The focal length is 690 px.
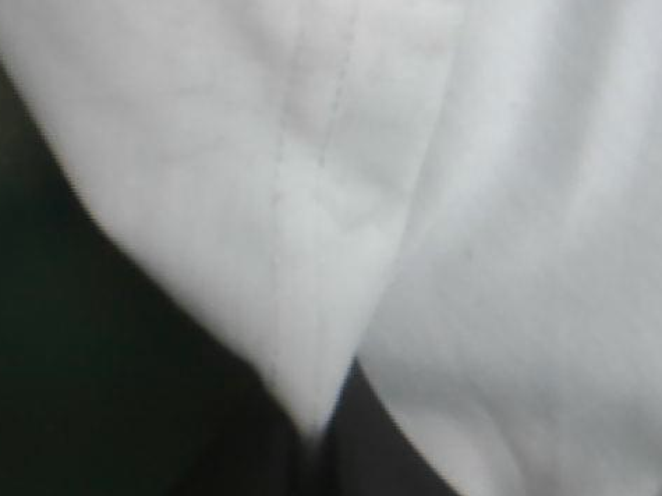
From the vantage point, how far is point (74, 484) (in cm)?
12.6

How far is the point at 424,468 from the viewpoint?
0.270 feet

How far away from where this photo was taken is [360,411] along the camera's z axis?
0.095 meters

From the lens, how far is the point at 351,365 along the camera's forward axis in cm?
11.1

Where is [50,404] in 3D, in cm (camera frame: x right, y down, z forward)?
(-4.9, 2.8, 12.1)

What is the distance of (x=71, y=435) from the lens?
0.124 m

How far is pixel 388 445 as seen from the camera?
3.43 inches

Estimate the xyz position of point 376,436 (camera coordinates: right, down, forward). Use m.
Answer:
(0.006, 0.024, 0.089)

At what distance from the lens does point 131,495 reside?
129 millimetres

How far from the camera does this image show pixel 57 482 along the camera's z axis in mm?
126

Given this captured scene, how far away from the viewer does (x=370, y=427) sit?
0.091m
